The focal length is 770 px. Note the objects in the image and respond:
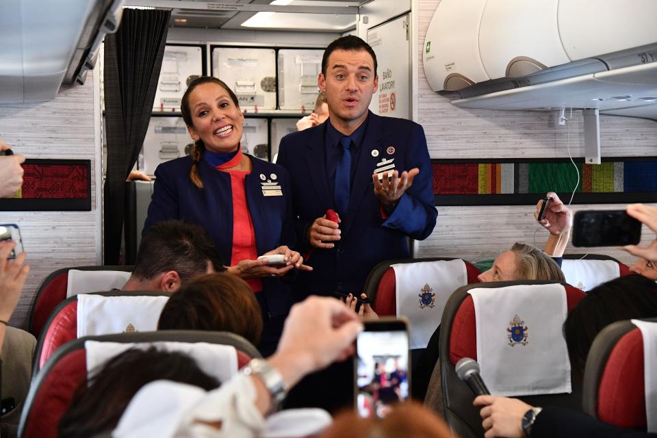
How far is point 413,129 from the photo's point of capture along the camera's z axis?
4.19m

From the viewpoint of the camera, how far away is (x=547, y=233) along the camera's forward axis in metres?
5.40

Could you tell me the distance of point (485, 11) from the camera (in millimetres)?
4379

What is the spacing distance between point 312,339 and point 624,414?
987mm

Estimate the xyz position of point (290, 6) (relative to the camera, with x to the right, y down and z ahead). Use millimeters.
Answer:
(-259, -1449, 5281)

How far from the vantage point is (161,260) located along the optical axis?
2814 millimetres

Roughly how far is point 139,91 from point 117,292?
9.46 ft

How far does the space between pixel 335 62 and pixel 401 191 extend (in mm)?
839

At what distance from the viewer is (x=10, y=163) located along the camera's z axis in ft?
7.81

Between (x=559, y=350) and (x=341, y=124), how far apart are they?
1744 millimetres

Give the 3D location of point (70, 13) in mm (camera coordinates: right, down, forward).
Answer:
(-813, -647, 2438)

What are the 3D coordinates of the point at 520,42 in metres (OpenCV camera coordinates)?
(1.00, -0.92, 4.04)

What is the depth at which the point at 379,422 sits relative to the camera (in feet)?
3.23

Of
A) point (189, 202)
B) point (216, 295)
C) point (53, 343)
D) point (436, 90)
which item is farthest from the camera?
point (436, 90)

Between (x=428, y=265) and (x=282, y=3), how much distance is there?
423cm

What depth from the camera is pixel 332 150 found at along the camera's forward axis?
4.18 m

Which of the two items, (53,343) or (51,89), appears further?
(51,89)

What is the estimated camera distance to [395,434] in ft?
3.16

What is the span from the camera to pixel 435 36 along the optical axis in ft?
16.2

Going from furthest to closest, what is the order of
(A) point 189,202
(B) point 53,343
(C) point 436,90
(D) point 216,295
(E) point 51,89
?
(C) point 436,90 → (E) point 51,89 → (A) point 189,202 → (B) point 53,343 → (D) point 216,295

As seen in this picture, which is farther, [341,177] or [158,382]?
[341,177]

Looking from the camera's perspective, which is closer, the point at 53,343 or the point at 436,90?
the point at 53,343

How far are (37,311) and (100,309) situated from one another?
187cm
